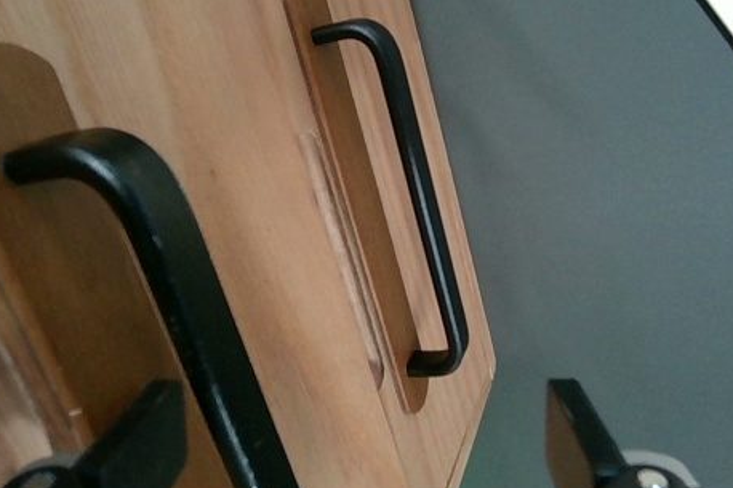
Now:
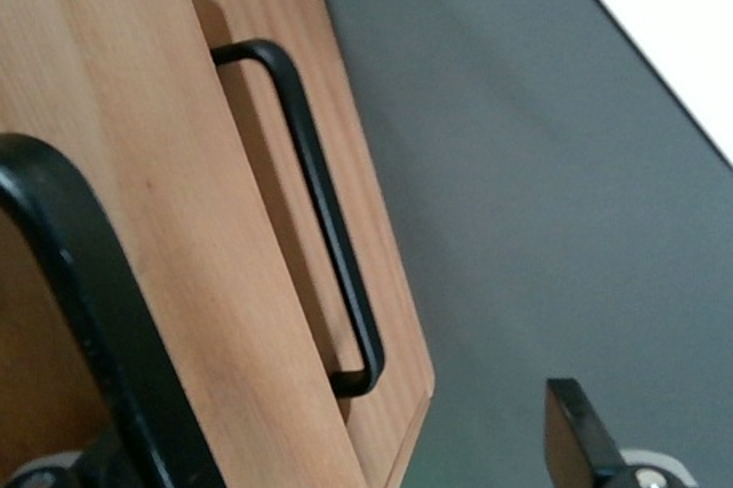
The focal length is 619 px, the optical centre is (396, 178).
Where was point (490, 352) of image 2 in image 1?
[555, 339]
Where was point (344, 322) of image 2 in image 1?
[426, 302]
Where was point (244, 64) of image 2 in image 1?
[342, 45]
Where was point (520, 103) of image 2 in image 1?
[602, 89]
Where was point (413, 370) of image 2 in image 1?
[479, 353]
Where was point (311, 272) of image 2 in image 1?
[396, 252]
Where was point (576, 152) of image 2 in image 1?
[658, 141]
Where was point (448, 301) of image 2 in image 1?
[515, 286]
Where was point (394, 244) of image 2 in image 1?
[463, 227]
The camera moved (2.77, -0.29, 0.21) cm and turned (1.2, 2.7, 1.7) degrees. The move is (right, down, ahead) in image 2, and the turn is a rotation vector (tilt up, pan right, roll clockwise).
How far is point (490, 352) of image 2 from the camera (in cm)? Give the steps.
Same point in image 1: (555, 339)
Lens distortion: small
With the camera's turn undone = (555, 339) rotated by (-1.2, -2.7, -1.7) degrees = (530, 347)
Parallax in x = 530 - 490 = 40 px
Pixels from centre = 530 - 396 = 134 px
Depth = (focal length * move right - pixels from centre * move ahead) / parallax = (619 * 2.77 - 134 * 0.21) / 40 = (1714.63 - 28.14) / 40 = 1686.49 / 40 = 42.2 cm
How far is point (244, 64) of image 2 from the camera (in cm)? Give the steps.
Same point in image 1: (342, 45)
Lens distortion: small
With the camera's turn undone = (342, 45) rotated by (-1.2, -2.7, -1.7) degrees = (309, 60)
Parallax in x = 309 - 244 = 65 px
Pixels from centre = 309 - 396 = -87 px
Depth = (focal length * move right - pixels from centre * move ahead) / parallax = (619 * 2.77 - (-87) * 0.21) / 65 = (1714.63 - (-18.27)) / 65 = 1732.9 / 65 = 26.7 cm
